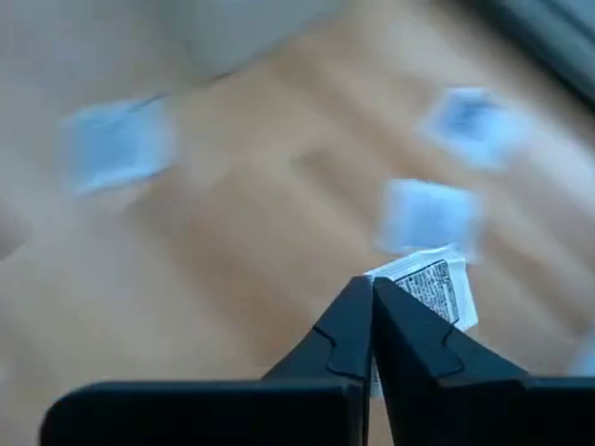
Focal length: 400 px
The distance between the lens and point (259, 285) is 0.223m.
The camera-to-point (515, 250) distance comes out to 0.239m.
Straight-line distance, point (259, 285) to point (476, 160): 0.162m.
